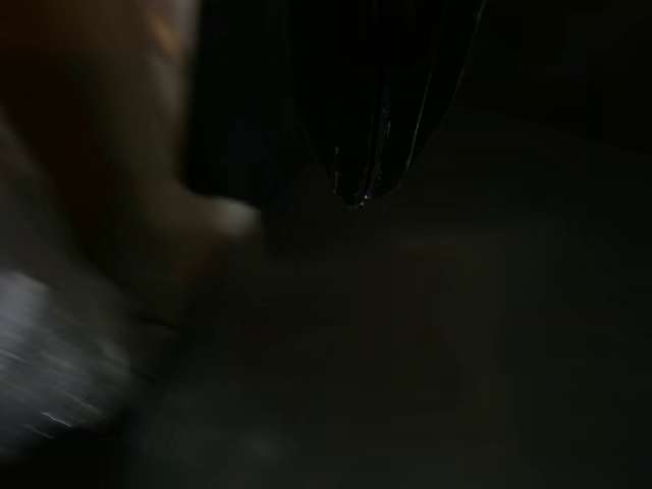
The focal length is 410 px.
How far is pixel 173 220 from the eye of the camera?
792 millimetres

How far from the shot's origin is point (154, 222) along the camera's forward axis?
2.611ft

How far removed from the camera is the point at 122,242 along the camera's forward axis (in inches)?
31.97

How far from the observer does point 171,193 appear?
30.26 inches

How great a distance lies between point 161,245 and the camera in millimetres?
811

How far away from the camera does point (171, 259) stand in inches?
32.29

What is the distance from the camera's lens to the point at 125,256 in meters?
0.82

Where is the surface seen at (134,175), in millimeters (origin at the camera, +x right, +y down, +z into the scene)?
(-365, -147, 761)

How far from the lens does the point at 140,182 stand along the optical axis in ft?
2.52

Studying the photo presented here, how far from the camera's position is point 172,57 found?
62.8cm
